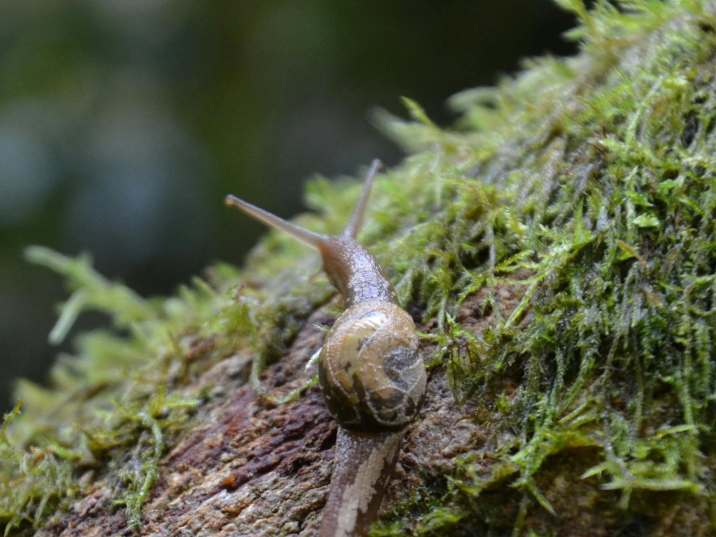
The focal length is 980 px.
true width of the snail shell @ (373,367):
1.2 centimeters
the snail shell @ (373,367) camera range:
8.9 centimeters
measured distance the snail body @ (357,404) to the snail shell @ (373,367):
0.4 centimeters
